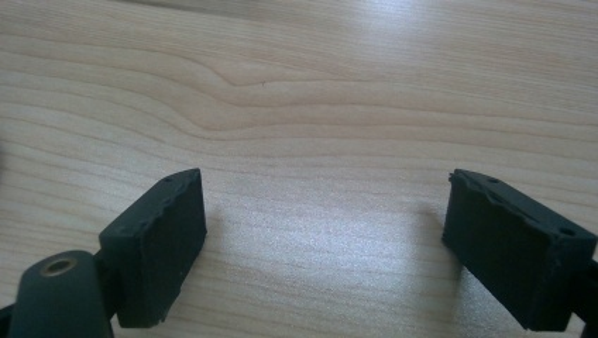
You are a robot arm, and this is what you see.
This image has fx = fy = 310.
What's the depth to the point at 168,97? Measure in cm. 13.1 cm or so.
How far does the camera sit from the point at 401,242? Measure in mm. That's 101 mm.
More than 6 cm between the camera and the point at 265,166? yes
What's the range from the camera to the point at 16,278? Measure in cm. Roughly 9.5 cm from the viewpoint.
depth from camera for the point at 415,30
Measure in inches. The depth is 5.9 in.
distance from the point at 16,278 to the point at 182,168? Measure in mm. roughly 60 mm
